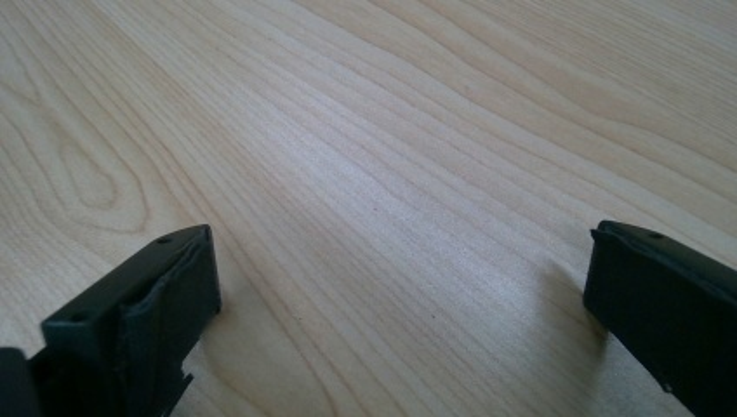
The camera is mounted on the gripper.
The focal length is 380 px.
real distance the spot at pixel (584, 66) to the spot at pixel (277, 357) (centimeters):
14
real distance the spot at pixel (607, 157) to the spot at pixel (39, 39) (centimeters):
21
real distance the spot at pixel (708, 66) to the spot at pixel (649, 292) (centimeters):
12
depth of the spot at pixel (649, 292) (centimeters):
7
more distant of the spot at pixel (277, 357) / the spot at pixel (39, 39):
spot at pixel (39, 39)
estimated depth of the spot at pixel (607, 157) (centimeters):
12
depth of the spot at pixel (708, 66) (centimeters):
14
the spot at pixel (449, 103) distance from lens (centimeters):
13
